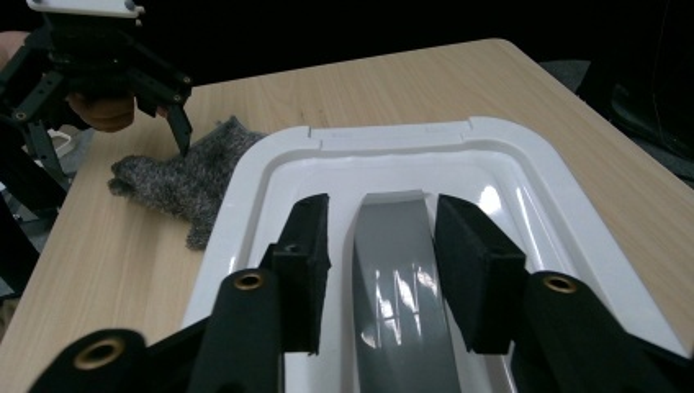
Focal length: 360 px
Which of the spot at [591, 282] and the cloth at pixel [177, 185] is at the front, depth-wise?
The spot at [591, 282].

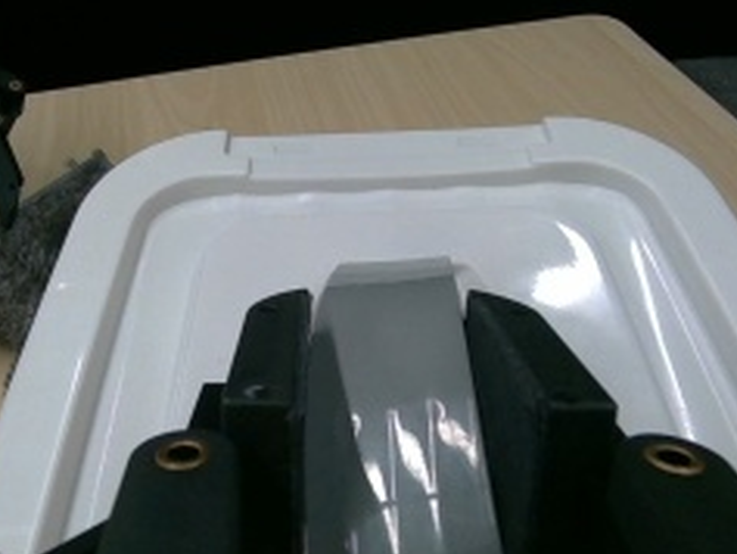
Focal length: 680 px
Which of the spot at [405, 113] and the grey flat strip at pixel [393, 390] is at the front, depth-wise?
The grey flat strip at pixel [393, 390].

